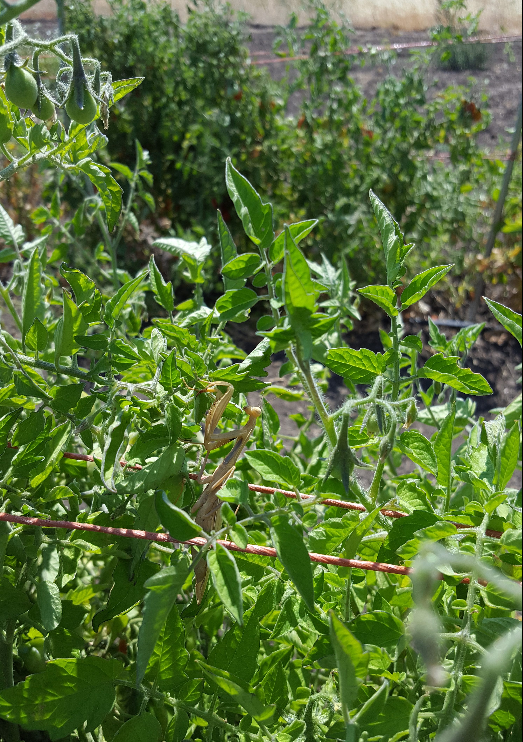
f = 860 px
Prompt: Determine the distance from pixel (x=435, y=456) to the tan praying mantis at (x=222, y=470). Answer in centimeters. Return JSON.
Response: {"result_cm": 8.4}

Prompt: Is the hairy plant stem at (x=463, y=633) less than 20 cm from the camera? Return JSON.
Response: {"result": false}

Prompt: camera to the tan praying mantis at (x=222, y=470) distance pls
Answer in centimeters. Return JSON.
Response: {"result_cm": 33.8}

